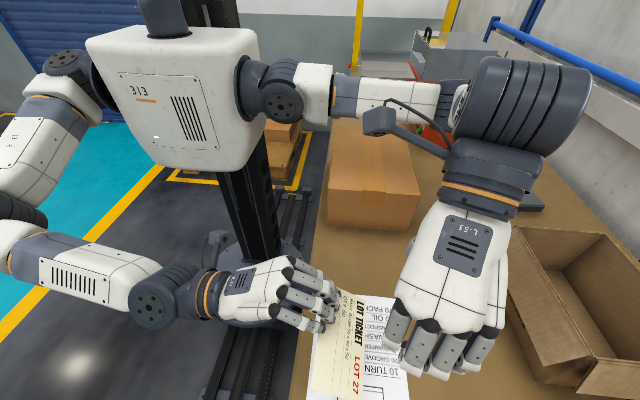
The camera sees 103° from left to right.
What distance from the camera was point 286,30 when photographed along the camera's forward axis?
6.950 ft

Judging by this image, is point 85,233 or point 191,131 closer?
point 191,131

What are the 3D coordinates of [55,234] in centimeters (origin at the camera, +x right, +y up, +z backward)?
(-39.4, -5.1, -38.1)

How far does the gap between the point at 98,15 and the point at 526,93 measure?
3.178m

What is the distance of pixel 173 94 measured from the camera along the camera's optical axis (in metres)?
0.486

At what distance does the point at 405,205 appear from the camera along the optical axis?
537 millimetres

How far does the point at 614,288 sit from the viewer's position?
420mm

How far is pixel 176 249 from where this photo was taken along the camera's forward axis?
159.0cm

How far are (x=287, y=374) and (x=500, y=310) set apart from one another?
118.6cm

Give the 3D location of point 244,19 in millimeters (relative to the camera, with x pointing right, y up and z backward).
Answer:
(-619, 1480, -2097)

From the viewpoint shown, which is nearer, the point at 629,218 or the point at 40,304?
the point at 629,218

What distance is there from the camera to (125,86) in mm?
491

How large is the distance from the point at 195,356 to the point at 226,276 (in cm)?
112.0

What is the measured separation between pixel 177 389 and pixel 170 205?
47.46 inches

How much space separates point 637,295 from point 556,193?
0.392 metres

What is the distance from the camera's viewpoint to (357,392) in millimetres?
310

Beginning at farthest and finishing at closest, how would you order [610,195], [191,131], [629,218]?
1. [610,195]
2. [629,218]
3. [191,131]

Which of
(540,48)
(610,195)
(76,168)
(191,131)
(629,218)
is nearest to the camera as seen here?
(191,131)

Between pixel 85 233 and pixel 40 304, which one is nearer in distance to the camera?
pixel 40 304

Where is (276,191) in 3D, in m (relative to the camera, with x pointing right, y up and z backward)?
(-0.329, 0.064, -1.936)

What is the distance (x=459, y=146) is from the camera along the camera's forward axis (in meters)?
0.204

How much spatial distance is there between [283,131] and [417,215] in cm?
174.4

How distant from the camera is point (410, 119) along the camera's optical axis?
48.1 cm
